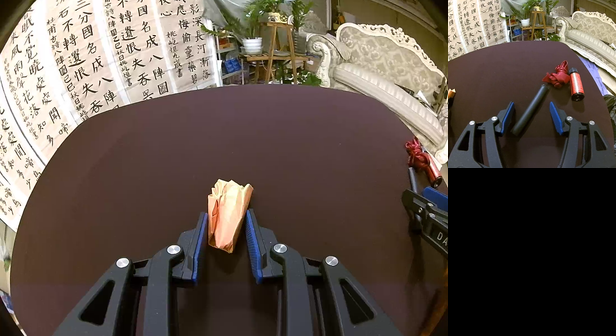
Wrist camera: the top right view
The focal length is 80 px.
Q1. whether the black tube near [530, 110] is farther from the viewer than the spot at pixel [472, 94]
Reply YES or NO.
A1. NO

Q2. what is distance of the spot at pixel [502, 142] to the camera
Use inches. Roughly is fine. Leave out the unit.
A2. 3

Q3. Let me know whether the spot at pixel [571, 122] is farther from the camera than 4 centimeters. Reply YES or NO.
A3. YES

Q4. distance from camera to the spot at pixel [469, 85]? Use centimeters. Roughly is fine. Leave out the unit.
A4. 15

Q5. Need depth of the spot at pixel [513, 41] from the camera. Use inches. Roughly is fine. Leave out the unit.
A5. 52

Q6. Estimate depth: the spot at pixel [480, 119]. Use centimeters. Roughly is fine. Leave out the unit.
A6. 11

